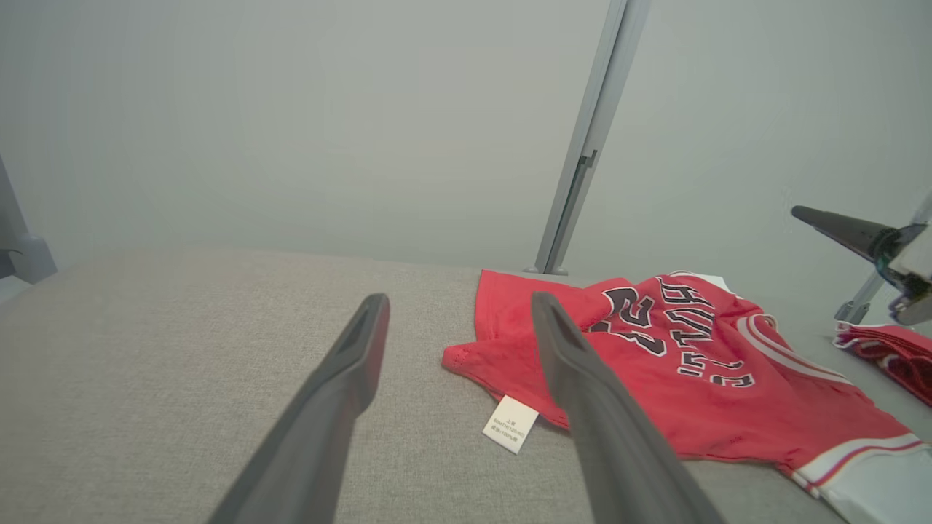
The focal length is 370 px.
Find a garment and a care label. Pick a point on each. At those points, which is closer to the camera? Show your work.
Garment: pixel (739, 401), depth ≈ 27.9 cm
Care label: pixel (512, 419), depth ≈ 23.5 cm
Compare the depths: 23.5 < 27.9
Closer to the camera: care label
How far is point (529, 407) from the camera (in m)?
0.240
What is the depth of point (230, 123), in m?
0.561
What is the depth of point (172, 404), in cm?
21.3
